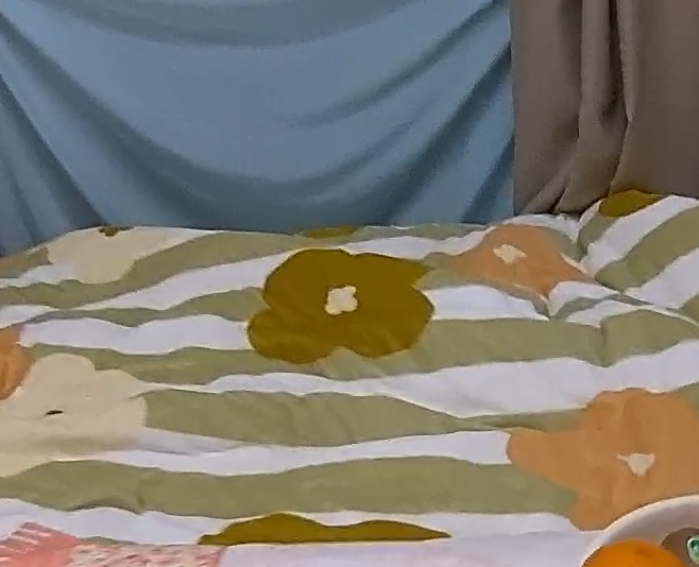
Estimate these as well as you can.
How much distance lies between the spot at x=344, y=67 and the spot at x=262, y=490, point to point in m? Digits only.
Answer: 0.990
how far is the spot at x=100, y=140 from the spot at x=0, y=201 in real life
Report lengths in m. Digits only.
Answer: 0.266
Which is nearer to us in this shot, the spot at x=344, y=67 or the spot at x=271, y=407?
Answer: spot at x=271, y=407
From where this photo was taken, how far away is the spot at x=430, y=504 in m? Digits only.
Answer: 0.769
